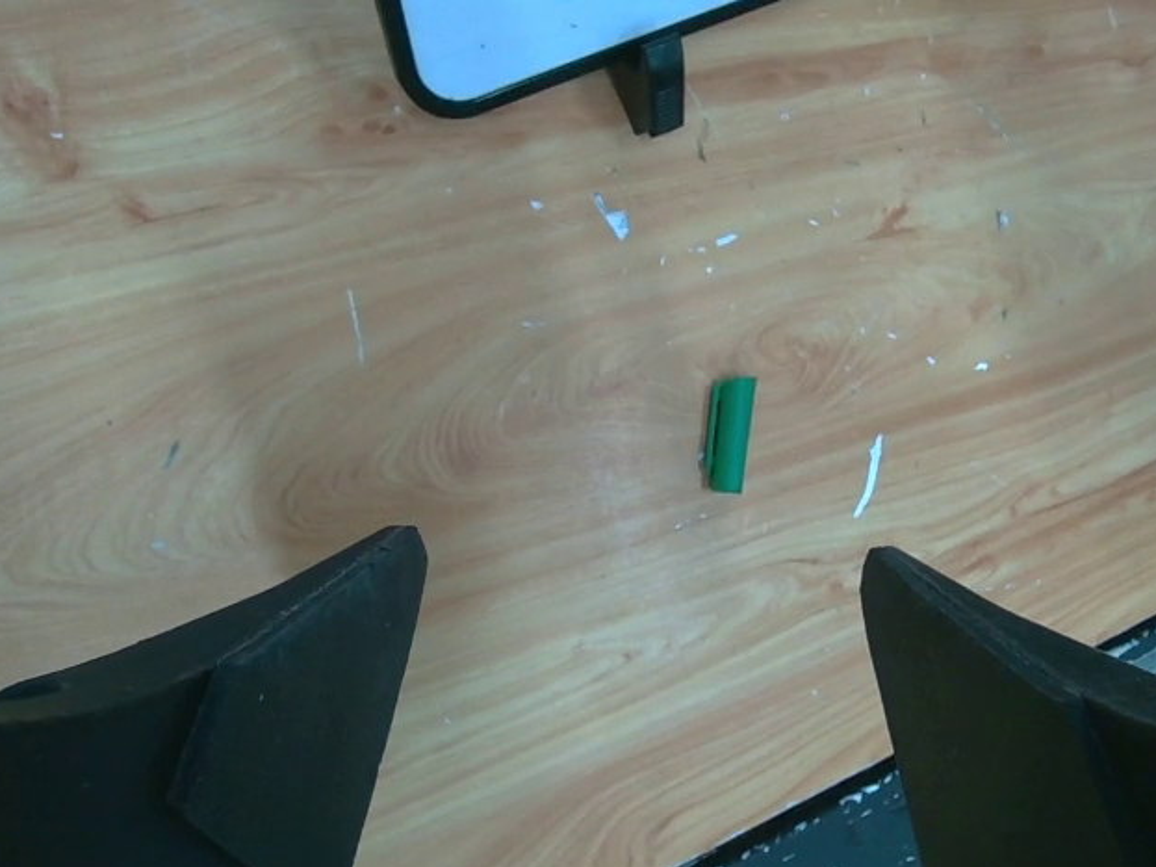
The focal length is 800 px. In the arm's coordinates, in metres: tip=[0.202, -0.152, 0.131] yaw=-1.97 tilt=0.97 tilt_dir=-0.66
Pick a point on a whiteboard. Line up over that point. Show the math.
Whiteboard: pixel (483, 47)
Going straight down, the gripper lands at: (513, 524)
Offset right in the image ≈ -0.021 m
Offset up in the image ≈ 0.134 m
Image right, in the arm's axes = (cos(yaw), sin(yaw)) = (cos(-1.97), sin(-1.97)) = (-0.389, -0.921)
Image up, in the arm's axes = (-sin(yaw), cos(yaw)) = (0.921, -0.389)
Move = offset right × image right + offset up × image up = -0.021 × (-0.389, -0.921) + 0.134 × (0.921, -0.389) = (0.132, -0.033) m
Target = tip + move = (0.202, -0.152) + (0.132, -0.033) = (0.334, -0.185) m
Distance to move = √(0.132² + (-0.033)²) = 0.136 m
Lined up before moving (within 0.02 m)? 0.136 ≥ 0.02, so no
